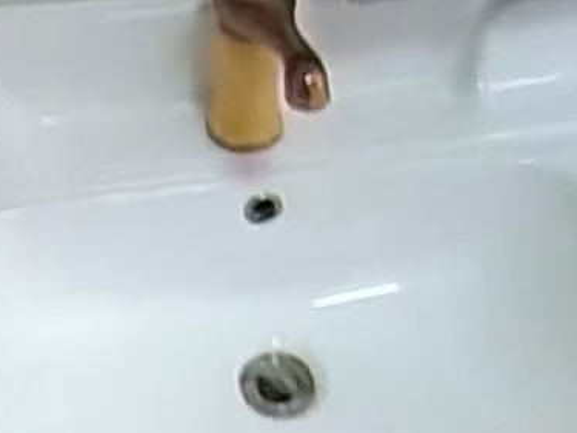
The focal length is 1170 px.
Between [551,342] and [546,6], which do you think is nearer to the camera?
[551,342]

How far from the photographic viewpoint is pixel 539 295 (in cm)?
89.4

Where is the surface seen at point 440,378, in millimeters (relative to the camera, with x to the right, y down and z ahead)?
(117, 124, 922)

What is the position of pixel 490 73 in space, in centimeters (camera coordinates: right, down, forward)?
(17.1, -12.2, 101.1)

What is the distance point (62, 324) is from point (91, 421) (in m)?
0.081

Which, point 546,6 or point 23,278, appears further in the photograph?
point 546,6

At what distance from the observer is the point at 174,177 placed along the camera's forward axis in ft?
3.048

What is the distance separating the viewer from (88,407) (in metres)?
0.925

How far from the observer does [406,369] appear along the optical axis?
3.058 ft

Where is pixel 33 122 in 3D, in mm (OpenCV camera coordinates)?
(-198, -73, 893)

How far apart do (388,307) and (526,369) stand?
0.376 feet

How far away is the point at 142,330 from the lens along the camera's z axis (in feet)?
3.085

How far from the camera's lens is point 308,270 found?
0.950 metres

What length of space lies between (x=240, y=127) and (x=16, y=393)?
27.2 centimetres

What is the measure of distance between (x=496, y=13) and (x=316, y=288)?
0.907ft

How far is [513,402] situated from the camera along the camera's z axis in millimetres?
900

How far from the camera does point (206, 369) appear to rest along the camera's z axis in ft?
3.128

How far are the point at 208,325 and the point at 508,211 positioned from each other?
0.254m

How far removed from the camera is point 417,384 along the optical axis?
929 millimetres

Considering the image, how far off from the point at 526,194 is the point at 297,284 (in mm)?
193
